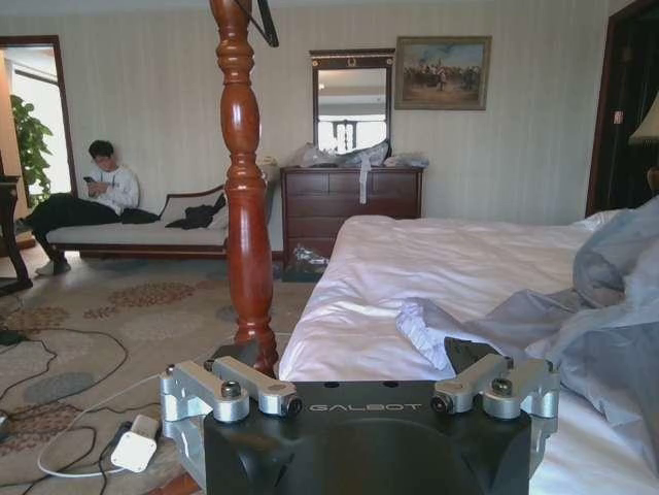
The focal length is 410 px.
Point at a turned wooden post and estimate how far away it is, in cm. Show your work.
Pixel: (250, 258)
Edges: (226, 188), (265, 186)
Size in the image = √((265 - 226)² + (188 - 186)²) = 39 px
True size ≈ 8.0 cm
Distance from the camera = focal length · true size / size in the image = 410 · 8.0 / 39 = 84.1 cm
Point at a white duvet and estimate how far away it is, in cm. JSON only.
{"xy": [460, 265], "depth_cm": 97.6}
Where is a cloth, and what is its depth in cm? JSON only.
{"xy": [122, 195], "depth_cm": 380.6}
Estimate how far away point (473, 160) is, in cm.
371.9
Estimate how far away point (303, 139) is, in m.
3.788
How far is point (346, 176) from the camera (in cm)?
334.5
